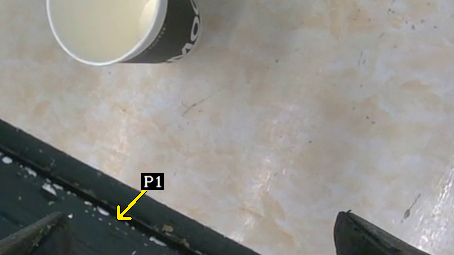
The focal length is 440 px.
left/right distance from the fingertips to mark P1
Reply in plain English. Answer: The side offset from the fingertips to mark P1 works out to 8.9 cm left.
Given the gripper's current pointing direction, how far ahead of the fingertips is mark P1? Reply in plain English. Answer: Looking down the gripper's axis, the fingertips are behind mark P1 by 15.3 cm.
